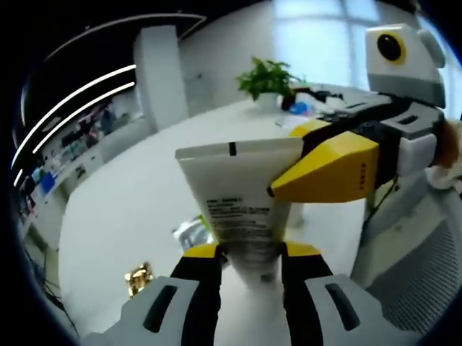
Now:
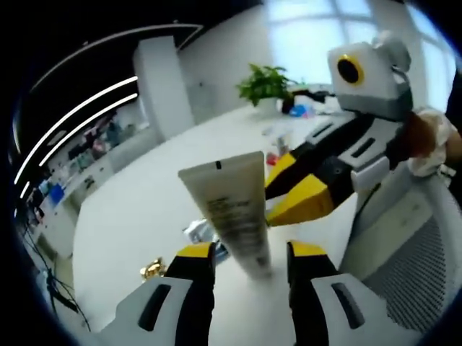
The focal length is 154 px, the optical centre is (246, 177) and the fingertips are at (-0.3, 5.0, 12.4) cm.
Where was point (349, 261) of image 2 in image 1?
[356, 271]
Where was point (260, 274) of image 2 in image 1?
[262, 287]
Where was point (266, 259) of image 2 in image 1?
[272, 275]
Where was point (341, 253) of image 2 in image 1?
[350, 264]
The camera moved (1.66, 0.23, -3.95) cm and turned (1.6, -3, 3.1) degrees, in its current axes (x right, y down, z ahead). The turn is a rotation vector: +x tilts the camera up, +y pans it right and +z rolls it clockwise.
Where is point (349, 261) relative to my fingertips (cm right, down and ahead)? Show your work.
Same point in image 1: (356, 271)
Lens distortion: too large to triangulate
Estimated depth ≈ 17.5 cm
Right of the camera ≈ 16.4 cm
Down from the camera ≈ 13.3 cm
Offset = (right, down, depth) − fingertips = (16.4, 13.3, 17.5) − (-0.3, 5.0, 12.4) = (16.7, 8.3, 5.1) cm
Between the fingers? no
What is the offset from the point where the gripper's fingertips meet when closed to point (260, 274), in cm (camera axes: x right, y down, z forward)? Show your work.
Same point in image 1: (262, 287)
Lens distortion: too large to triangulate
Estimated depth ≈ 18.1 cm
Right of the camera ≈ 1.9 cm
Down from the camera ≈ 13.4 cm
Offset = (right, down, depth) − fingertips = (1.9, 13.4, 18.1) − (-0.3, 5.0, 12.4) = (2.2, 8.4, 5.7) cm
Between the fingers? no
